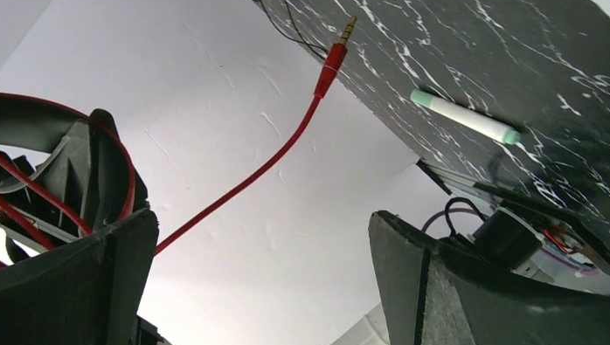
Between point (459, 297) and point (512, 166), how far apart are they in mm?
331

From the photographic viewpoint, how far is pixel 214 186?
29.65 inches

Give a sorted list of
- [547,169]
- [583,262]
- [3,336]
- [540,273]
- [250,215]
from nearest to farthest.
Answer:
1. [3,336]
2. [547,169]
3. [583,262]
4. [540,273]
5. [250,215]

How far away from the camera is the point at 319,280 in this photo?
0.785 m

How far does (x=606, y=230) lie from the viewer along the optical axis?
32.7cm

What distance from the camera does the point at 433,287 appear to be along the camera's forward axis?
9.1cm

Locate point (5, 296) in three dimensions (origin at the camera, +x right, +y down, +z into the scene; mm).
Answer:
(-53, 22, 63)

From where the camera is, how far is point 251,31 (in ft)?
2.332

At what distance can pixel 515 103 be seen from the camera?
10.13 inches

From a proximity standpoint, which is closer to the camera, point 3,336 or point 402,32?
point 3,336

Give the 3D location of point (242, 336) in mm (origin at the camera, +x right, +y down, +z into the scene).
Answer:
(-135, 351, 800)

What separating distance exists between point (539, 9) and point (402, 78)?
0.756ft

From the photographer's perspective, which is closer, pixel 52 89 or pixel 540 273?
pixel 540 273

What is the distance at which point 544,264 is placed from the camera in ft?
1.862

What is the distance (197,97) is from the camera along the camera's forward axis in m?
0.727

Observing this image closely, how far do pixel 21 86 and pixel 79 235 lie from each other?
26.32 inches

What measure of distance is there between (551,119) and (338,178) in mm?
523

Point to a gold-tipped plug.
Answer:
(333,51)

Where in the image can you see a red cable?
(264, 170)
